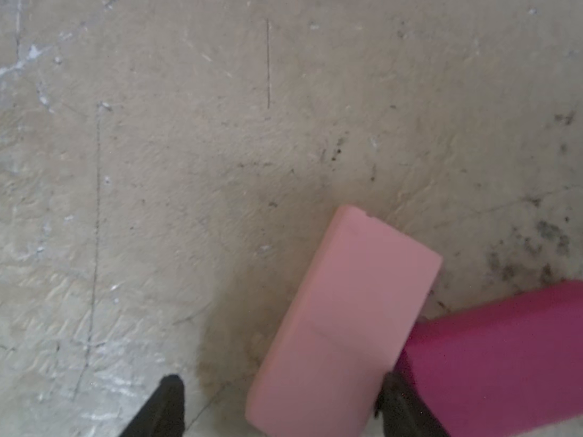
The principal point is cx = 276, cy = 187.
Q: How far is the pale pink bar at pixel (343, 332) from the fingertips along the camera's axes (x right, y up, z backward)? Express x, y, z in cm as the signed offset from the fingertips to it.
A: (1.8, 1.6, -0.1)
